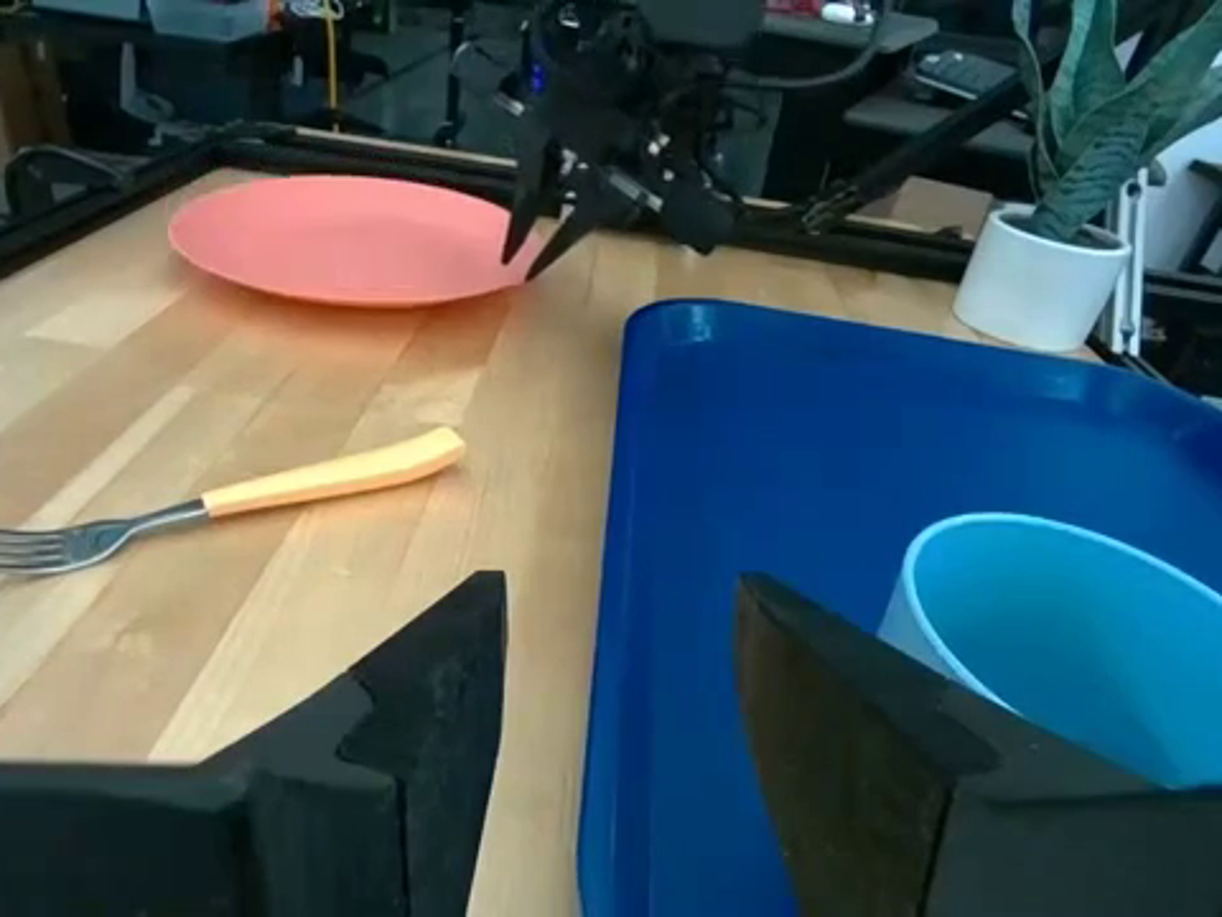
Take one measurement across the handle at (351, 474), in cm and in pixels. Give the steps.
Real size: about 10.8 cm
Opposite edges: (211, 513), (464, 444)
Size in the image = sqrt((464 - 211)^2 + (513 - 444)^2) = 262 px
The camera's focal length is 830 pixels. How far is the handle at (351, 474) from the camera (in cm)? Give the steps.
Depth = focal length * real size / size in the image = 830 * 10.8 / 262 = 34.2 cm
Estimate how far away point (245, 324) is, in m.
0.468
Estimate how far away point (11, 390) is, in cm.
37.8
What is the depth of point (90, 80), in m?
3.064
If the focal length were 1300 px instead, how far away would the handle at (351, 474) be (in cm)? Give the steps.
Depth = focal length * real size / size in the image = 1300 * 10.8 / 262 = 53.6 cm
